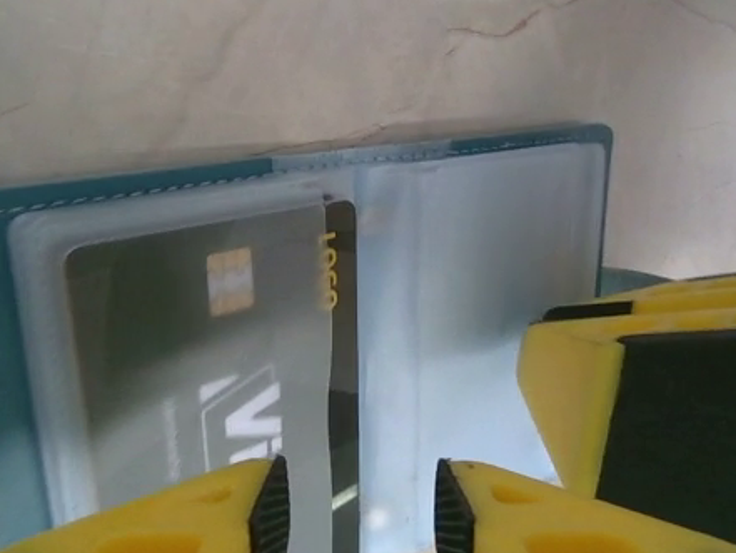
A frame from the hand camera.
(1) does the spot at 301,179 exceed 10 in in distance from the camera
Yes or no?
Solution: no
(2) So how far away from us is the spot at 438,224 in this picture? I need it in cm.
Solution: Close to 14.1 cm.
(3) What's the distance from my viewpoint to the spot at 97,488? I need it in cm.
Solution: Maybe 11.0 cm.
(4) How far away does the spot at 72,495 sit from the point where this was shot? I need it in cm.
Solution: About 10.9 cm.
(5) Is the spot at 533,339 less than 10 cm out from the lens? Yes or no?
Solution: no
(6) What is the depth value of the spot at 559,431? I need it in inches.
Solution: Maybe 5.2 in.
